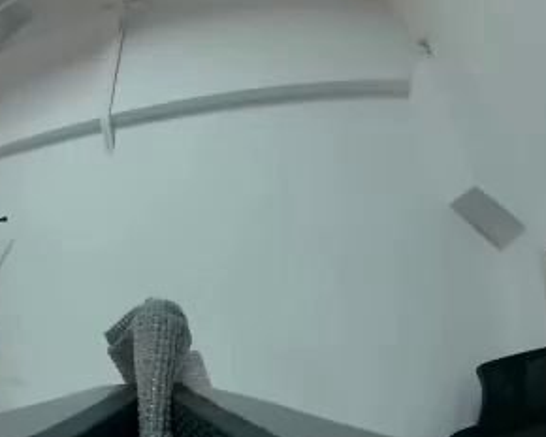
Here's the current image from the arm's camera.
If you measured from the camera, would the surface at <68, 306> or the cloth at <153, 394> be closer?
cloth at <153, 394>
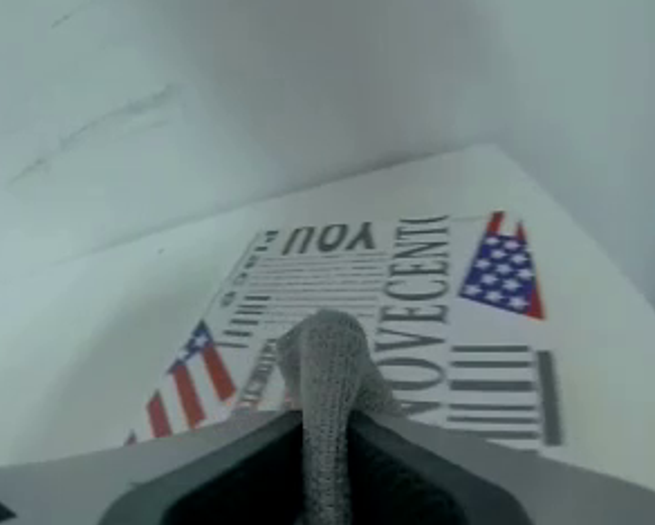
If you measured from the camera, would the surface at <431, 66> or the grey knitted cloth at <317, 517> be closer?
grey knitted cloth at <317, 517>
